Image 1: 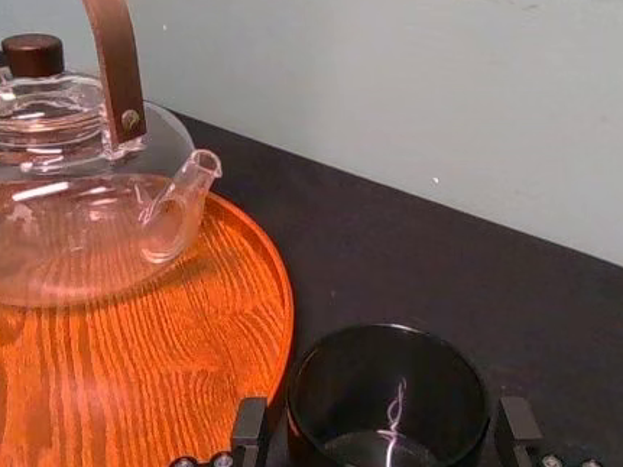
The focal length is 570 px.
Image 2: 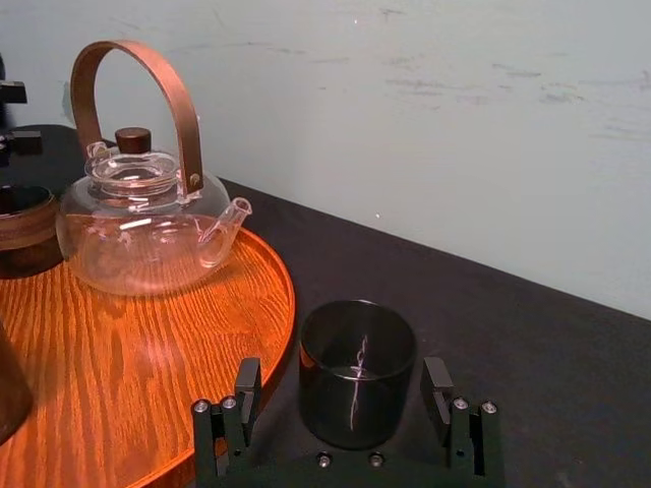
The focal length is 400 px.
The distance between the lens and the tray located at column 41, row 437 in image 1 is 0.236 m.
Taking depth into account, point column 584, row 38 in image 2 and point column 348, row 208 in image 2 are 0.274 m apart.
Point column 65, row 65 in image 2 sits 0.706 m from the camera.
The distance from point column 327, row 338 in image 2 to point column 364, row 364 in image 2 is 0.036 m.
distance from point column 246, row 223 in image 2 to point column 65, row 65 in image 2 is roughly 0.536 m
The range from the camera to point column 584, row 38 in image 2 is 0.305 m.
